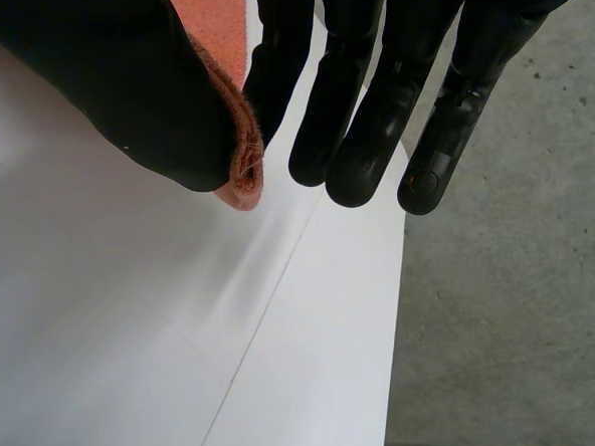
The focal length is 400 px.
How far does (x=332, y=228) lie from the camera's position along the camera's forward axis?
0.33 meters

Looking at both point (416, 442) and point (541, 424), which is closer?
point (541, 424)

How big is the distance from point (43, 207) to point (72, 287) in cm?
3.5

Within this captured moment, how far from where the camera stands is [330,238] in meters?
0.32

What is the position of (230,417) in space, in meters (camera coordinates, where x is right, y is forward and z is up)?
(-0.031, 0.185, -0.091)

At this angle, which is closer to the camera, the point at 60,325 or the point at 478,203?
the point at 60,325

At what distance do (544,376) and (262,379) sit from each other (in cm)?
89.4

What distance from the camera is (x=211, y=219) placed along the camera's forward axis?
22.6 cm

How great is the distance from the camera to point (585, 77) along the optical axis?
541 millimetres

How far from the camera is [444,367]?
3.088 ft

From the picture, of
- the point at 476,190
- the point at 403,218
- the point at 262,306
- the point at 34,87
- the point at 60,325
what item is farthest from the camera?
the point at 476,190

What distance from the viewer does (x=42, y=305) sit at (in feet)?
0.47

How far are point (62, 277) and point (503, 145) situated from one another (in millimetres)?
644

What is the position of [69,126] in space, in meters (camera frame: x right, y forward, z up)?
(-0.105, 0.180, 0.045)

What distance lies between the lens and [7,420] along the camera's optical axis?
12.3 centimetres

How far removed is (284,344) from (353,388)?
0.07 m

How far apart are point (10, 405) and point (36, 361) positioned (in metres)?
0.01

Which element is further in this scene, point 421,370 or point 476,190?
point 421,370

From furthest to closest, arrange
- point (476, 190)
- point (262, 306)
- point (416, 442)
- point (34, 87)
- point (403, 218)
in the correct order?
point (416, 442) > point (476, 190) > point (403, 218) > point (262, 306) > point (34, 87)

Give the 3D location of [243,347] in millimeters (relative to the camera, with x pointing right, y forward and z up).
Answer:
(-28, 207, -65)

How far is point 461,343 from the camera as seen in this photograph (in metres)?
0.88

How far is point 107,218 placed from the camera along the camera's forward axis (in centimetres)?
17.6

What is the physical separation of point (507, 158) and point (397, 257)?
13.72 inches
